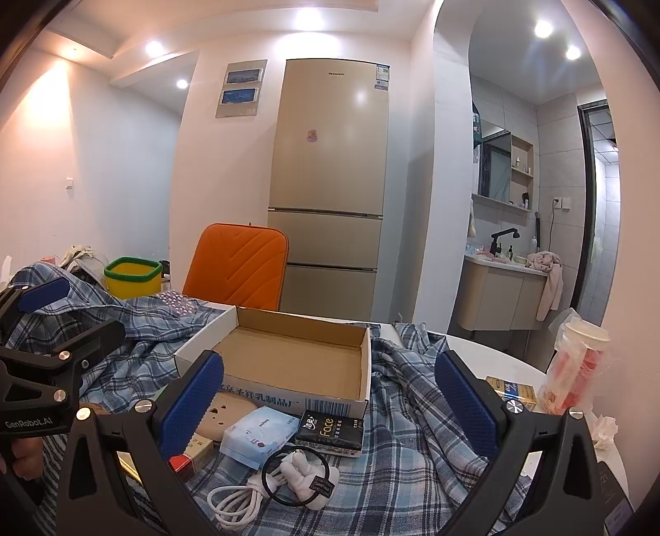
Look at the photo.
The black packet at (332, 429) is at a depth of 217 mm.
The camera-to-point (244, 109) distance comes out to 1417 mm.
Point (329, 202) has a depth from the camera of 1095 mm.
